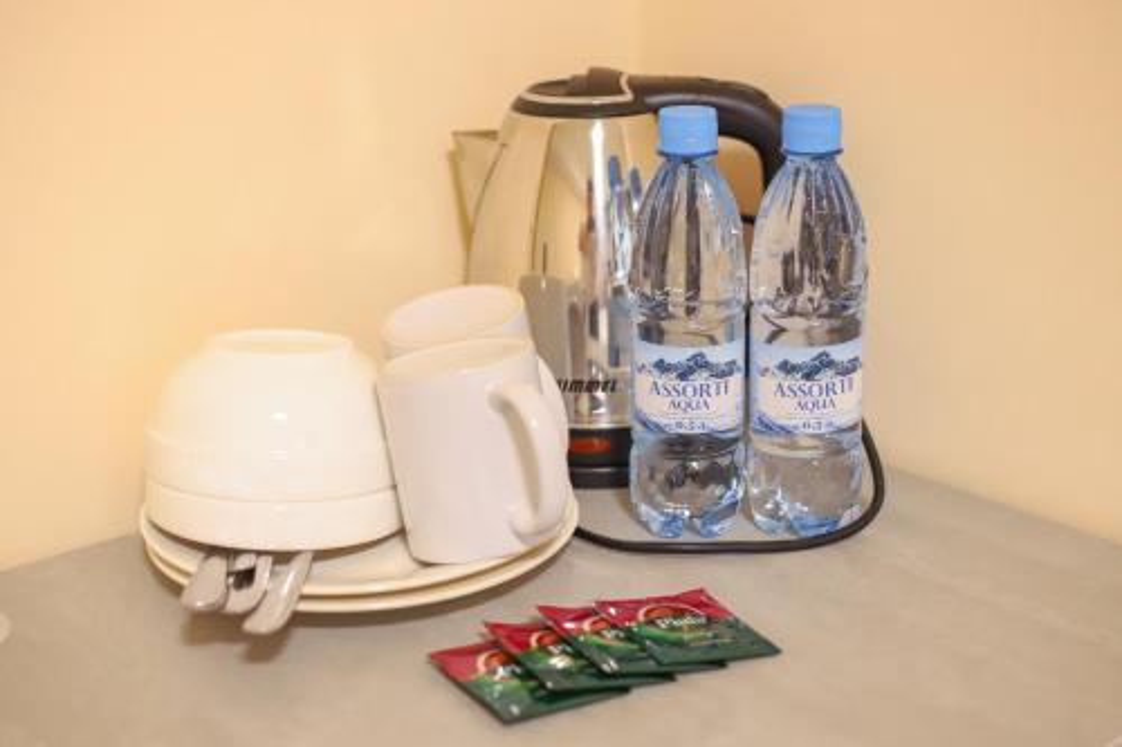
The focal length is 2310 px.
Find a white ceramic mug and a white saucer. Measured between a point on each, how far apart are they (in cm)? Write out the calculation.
White ceramic mug: pixel (474, 449), depth ≈ 106.8 cm
White saucer: pixel (355, 561), depth ≈ 111.7 cm
Difference across the image ≈ 8.1 cm
Depth difference = 111.7 − 106.8 = 4.9 cm
Straight-line distance = √(difference across the image² + depth difference²) = √(8.1² + 4.9²) = 9.5 cm
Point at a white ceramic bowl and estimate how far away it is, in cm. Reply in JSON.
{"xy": [272, 445], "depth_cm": 108.3}
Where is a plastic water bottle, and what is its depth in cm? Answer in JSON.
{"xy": [687, 335], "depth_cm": 117.5}
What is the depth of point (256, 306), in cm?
123.4
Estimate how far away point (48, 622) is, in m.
1.11
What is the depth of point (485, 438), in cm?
106.7
